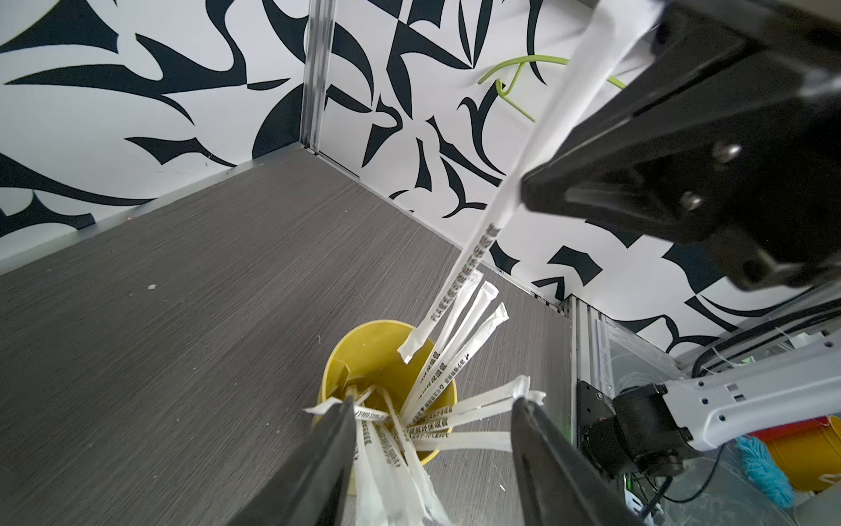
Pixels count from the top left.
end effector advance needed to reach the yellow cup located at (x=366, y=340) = 15.5cm
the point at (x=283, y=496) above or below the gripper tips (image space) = below
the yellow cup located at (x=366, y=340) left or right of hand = left
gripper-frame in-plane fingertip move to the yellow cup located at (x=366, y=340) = left by 6.0cm / down by 11.1cm
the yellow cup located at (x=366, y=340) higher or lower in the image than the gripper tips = higher
